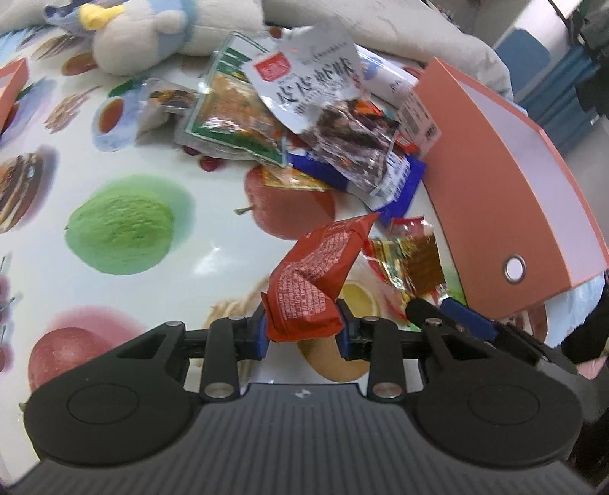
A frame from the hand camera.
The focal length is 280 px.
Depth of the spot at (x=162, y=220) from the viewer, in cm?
Around 19.7 cm.
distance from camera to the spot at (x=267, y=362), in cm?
The spot at (x=267, y=362) sits about 17.1 cm away.
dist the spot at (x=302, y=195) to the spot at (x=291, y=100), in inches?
Around 4.1 in.
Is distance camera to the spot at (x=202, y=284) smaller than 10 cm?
Nope
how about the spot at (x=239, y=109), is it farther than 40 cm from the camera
Nope
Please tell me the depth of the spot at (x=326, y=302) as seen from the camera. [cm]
The depth is 13.0 cm.
